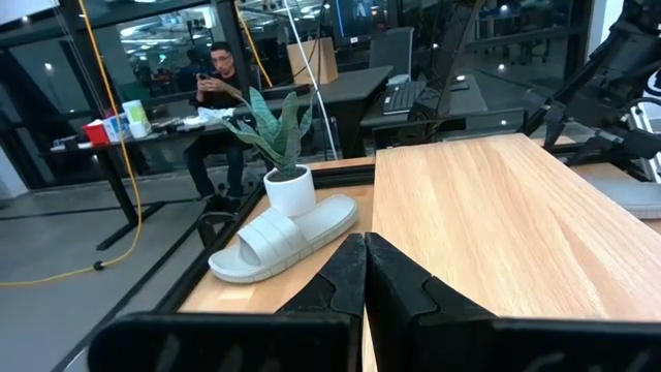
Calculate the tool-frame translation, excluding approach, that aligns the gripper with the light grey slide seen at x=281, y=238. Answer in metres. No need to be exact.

left: 0.09 metres, down: 0.19 metres

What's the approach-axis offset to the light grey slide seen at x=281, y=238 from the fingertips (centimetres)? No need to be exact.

35 centimetres

